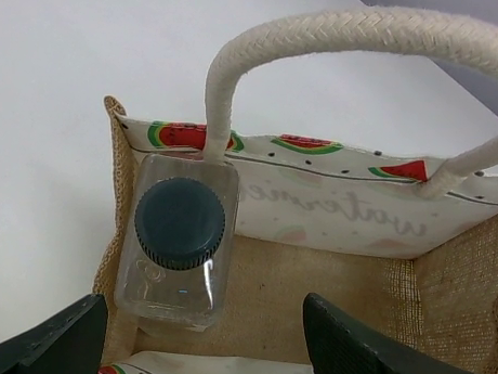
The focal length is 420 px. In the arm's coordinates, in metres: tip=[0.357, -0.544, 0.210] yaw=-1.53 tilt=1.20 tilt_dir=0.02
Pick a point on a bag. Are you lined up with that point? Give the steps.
Bag: pixel (333, 211)
Going straight down, the gripper lands at: (198, 317)
Error right in the image ≈ 0.084 m
Error up in the image ≈ 0.077 m
Image right, in the arm's axes = (cos(yaw), sin(yaw)) = (cos(-1.53), sin(-1.53)) = (0.041, -0.999)
Image up, in the arm's axes = (-sin(yaw), cos(yaw)) = (0.999, 0.041)
Move = error right × image right + error up × image up = 0.084 × (0.041, -0.999) + 0.077 × (0.999, 0.041) = (0.080, -0.081) m
Target = tip + move = (0.357, -0.544) + (0.080, -0.081) = (0.437, -0.625) m
Length of the move = √(0.080² + (-0.081)²) = 0.114 m
Lined up (within 0.02 m)? 0.114 ≥ 0.02, so no
